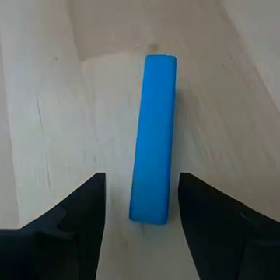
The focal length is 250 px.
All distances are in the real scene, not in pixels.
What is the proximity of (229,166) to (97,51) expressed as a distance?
97 mm

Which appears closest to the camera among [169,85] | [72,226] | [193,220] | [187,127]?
[72,226]

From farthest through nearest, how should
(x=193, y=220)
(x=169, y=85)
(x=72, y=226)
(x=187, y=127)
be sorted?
1. (x=187, y=127)
2. (x=169, y=85)
3. (x=193, y=220)
4. (x=72, y=226)

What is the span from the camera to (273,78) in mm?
143

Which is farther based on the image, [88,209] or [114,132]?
[114,132]

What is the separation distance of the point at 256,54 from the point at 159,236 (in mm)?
112

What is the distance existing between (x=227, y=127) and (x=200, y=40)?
5.5cm

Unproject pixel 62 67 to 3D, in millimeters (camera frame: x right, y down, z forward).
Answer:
(-46, -43, 145)

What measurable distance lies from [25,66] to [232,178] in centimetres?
13.1

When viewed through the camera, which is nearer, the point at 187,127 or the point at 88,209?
the point at 88,209

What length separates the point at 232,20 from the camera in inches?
6.17

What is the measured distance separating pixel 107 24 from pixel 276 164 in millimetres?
123

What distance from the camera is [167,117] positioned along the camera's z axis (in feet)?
0.353

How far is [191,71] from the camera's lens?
145 millimetres

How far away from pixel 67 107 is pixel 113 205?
5.9 cm

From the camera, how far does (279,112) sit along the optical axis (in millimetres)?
137

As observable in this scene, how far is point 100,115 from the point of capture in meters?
0.135

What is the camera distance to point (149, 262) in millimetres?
112

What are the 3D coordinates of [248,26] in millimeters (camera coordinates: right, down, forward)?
(63, -66, 155)

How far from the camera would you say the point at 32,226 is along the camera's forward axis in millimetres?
60

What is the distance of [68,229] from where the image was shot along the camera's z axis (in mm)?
59

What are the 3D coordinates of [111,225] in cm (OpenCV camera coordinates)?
(-1.4, 4.0, 11.6)

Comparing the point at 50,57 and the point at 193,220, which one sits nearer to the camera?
the point at 193,220
